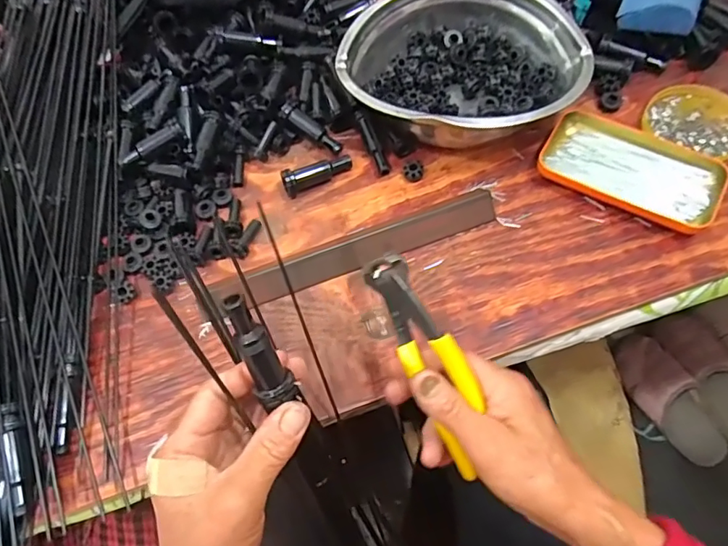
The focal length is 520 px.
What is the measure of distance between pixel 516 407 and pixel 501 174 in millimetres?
244

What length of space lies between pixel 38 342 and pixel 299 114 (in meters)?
0.301

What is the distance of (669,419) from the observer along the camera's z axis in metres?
1.111

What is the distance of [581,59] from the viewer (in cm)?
48.9

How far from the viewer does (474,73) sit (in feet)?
1.724

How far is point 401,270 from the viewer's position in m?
0.325

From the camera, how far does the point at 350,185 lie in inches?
19.13

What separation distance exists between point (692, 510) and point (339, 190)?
103.4cm

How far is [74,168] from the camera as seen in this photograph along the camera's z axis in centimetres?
46.7

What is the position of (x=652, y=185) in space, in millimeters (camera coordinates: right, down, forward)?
(251, -77, 478)

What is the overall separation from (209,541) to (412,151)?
37.4cm

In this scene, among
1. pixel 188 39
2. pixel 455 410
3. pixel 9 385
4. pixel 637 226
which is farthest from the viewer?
pixel 188 39

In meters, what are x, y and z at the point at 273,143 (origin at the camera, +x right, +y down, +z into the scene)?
(-0.088, -0.124, 0.497)

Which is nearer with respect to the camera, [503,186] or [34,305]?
[34,305]

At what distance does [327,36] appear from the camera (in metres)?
0.563

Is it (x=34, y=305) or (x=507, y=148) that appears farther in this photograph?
(x=507, y=148)

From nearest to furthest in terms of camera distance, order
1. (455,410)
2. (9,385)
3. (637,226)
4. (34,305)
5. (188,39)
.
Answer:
(455,410) → (9,385) → (34,305) → (637,226) → (188,39)

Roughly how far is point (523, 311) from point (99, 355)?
1.141 ft

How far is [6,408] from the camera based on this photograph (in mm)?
358

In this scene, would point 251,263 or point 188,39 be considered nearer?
point 251,263

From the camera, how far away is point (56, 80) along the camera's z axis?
503mm

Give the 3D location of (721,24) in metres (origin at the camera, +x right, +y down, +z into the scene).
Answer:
(0.346, -0.242, 0.539)

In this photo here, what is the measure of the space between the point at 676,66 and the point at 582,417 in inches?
25.98
